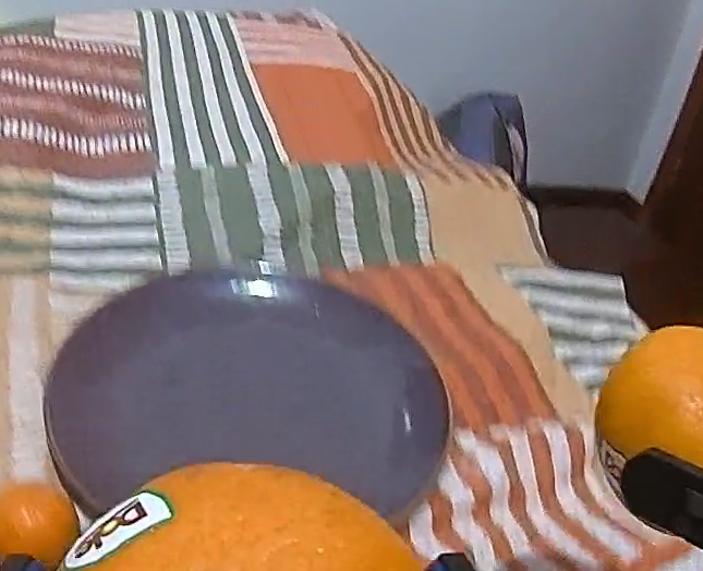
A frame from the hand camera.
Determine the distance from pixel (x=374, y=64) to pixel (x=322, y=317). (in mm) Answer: Close to 462 mm.
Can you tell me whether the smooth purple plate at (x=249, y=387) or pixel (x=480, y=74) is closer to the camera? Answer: The smooth purple plate at (x=249, y=387) is closer to the camera.
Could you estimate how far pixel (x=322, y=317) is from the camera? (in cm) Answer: 37.0 cm from the camera.
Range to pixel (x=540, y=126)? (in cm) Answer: Depth: 192.4 cm.
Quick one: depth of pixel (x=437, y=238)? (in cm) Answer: It's roughly 55.8 cm from the lens.
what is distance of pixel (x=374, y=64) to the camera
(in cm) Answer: Somewhere near 74.2 cm.
